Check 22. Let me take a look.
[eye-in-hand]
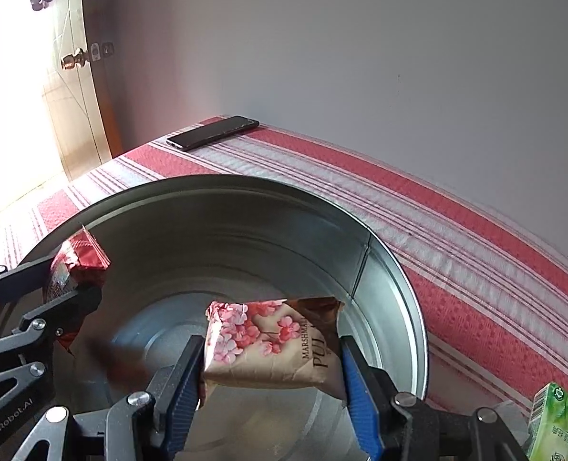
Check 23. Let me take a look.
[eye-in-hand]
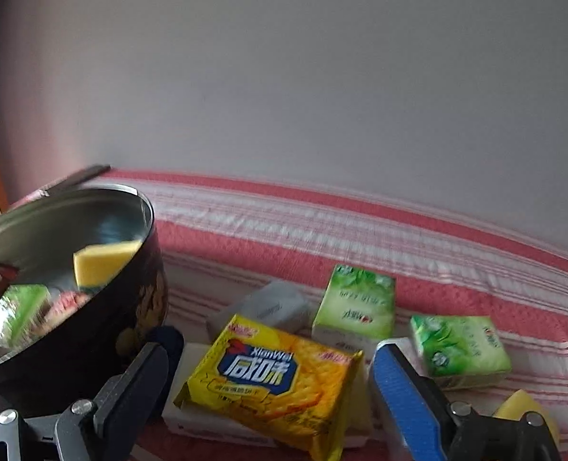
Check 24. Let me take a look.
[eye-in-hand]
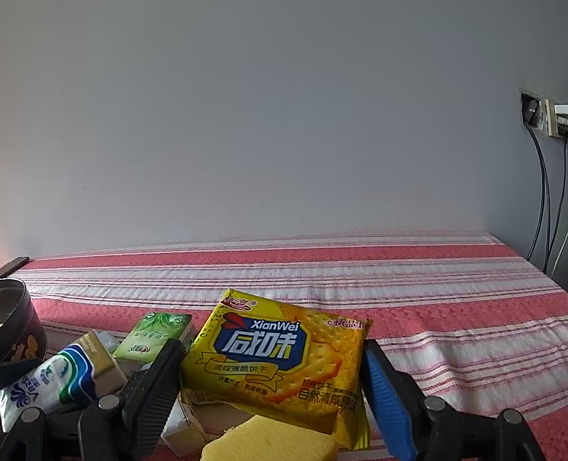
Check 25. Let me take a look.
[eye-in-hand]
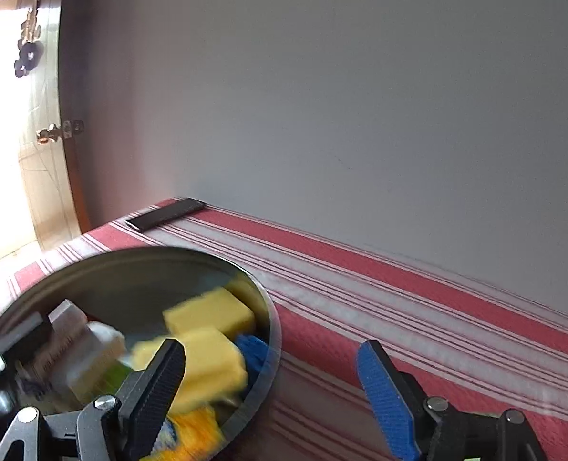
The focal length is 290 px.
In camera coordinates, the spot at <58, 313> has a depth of 7 inches.
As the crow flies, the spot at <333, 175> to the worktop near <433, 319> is 10 inches.
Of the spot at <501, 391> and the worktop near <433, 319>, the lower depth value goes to the spot at <501, 391>.
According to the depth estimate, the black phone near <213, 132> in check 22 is 19 inches from the camera.
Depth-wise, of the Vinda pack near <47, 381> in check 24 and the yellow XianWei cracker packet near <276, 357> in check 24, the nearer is the yellow XianWei cracker packet.
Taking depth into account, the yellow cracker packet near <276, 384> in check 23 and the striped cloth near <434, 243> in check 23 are 11 inches apart.
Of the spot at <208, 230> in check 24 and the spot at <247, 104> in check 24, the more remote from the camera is the spot at <208, 230> in check 24.
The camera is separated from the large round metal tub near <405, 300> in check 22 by 6 inches.
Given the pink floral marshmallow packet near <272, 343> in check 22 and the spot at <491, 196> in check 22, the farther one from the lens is the spot at <491, 196> in check 22.
